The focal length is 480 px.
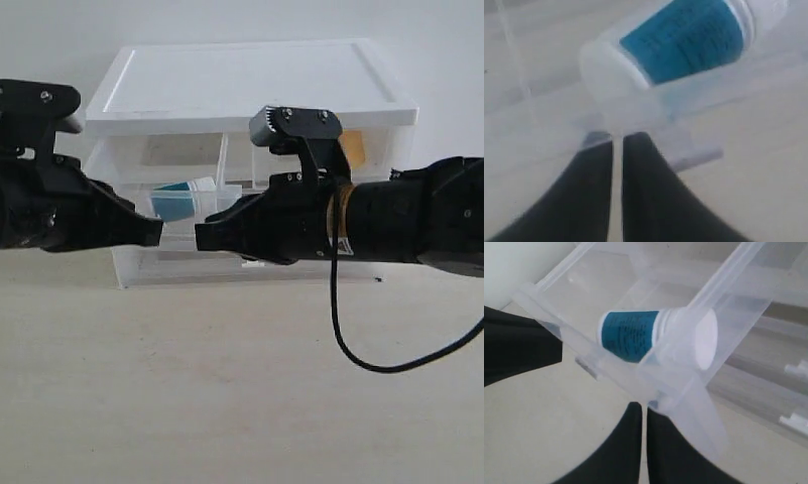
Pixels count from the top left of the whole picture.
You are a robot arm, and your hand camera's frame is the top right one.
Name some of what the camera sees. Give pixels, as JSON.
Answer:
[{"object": "bottle", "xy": [690, 35]}, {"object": "tab handle", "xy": [690, 154]}]

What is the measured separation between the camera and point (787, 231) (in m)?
0.32

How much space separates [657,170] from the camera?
0.325 feet

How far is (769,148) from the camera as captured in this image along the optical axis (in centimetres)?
34.6

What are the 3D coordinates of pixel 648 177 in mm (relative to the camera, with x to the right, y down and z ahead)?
(1, 11, 95)

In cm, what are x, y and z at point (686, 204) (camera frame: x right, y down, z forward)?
(0.7, 1.4, 8.5)

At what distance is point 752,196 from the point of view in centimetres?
32.9

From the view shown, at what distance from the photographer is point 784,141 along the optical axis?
349mm

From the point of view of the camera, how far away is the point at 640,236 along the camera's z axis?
0.237ft

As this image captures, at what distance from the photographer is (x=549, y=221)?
0.250ft

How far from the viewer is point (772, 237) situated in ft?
1.04
